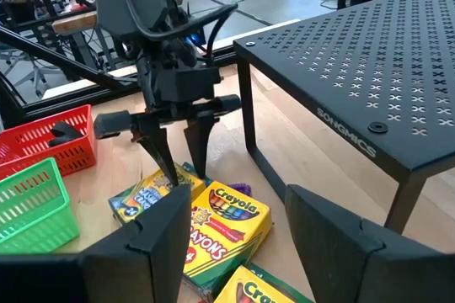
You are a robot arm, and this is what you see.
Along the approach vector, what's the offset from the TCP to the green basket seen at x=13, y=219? 0.20 metres.
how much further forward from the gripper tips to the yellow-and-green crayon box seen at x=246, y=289 0.06 metres.
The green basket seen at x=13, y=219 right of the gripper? No.
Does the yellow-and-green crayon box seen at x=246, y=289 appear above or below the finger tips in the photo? Below.
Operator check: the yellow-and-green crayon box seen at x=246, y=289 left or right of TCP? Right.
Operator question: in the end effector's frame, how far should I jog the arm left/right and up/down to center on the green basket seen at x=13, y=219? Left by 0.28 metres, down by 0.15 metres.
